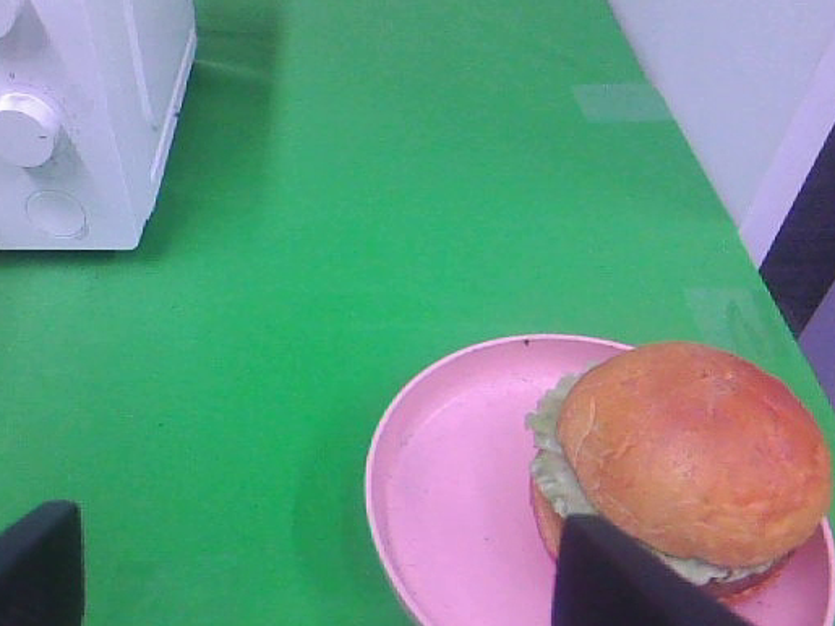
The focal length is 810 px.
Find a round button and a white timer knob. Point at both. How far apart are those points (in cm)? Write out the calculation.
Round button: at (55, 211), depth ≈ 49.3 cm
White timer knob: at (23, 124), depth ≈ 43.4 cm
Gap in the image plane ≈ 3.6 cm
Depth gap = 49.3 - 43.4 = 5.9 cm
Total distance = sqrt(gap in the image plane^2 + depth gap^2) = sqrt(3.6^2 + 5.9^2) = 6.9 cm
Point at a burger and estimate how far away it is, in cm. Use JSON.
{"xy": [675, 440], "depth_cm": 32.2}
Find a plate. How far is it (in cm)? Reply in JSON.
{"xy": [469, 568], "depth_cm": 38.4}
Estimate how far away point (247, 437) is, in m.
0.44
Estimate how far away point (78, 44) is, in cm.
41.7
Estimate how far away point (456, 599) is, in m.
0.37
